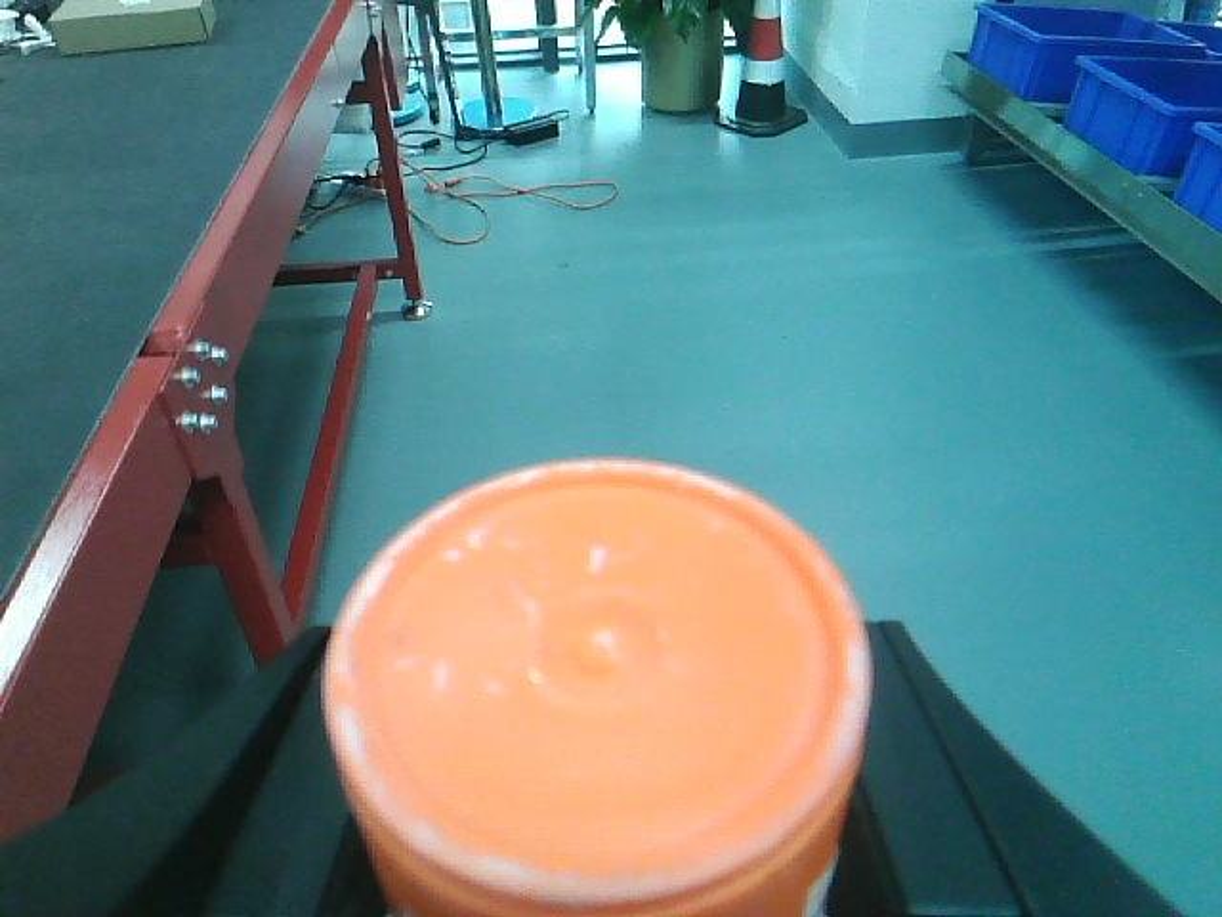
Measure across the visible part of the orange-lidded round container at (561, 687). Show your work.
True size ≈ 4.9 cm
Edges: (323, 687), (869, 687)
Size in pixels = 869 − 323 = 546 px
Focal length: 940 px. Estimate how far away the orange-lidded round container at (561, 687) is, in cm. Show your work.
Depth = focal length × true size / size in pixels = 940 × 4.9 / 546 = 8.4 cm
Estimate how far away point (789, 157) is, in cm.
274.5
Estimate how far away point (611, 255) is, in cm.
234.4
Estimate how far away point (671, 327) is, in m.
2.10
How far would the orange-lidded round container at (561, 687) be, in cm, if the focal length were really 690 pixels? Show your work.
Depth = focal length × true size / size in pixels = 690 × 4.9 / 546 = 6.2 cm
